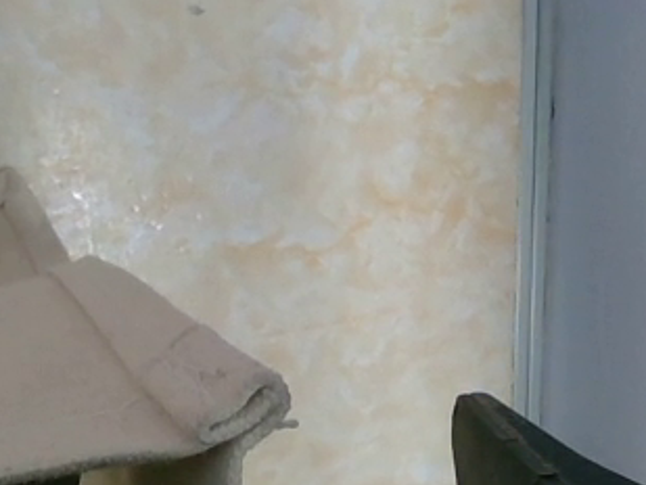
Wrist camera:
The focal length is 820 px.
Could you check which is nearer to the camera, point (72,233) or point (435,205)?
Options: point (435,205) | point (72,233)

point (72,233)

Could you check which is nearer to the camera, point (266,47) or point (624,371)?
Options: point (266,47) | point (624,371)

point (266,47)

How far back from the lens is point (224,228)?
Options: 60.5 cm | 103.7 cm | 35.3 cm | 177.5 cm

35.3 cm

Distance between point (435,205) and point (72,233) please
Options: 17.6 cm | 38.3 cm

17.6 cm

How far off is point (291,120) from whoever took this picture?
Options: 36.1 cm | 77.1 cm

36.1 cm

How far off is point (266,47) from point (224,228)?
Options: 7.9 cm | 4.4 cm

7.9 cm

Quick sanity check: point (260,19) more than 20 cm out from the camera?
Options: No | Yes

Yes

